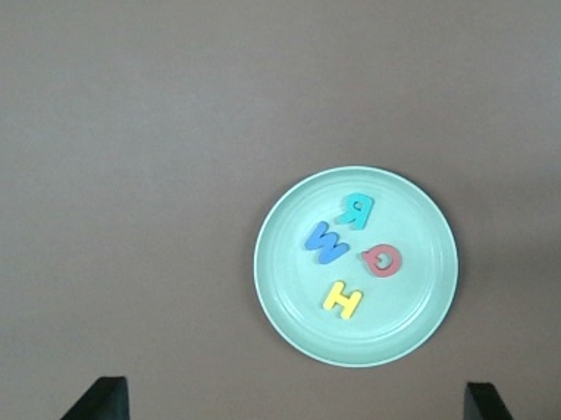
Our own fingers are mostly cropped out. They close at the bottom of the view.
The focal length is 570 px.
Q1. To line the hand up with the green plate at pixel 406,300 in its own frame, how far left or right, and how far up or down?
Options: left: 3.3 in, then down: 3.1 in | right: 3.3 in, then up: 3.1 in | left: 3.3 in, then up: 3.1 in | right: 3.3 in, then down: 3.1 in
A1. right: 3.3 in, then down: 3.1 in

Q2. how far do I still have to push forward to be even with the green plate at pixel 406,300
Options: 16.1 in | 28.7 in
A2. 16.1 in

